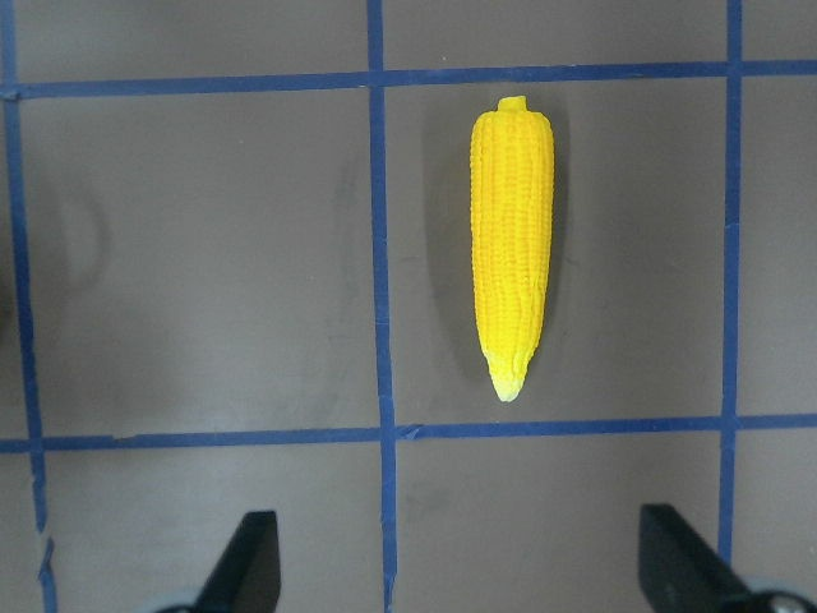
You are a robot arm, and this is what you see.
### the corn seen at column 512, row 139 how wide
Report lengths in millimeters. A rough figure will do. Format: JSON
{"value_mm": 47}

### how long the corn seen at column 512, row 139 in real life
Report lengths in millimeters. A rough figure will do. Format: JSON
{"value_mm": 190}

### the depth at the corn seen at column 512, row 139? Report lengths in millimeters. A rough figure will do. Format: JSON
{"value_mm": 351}

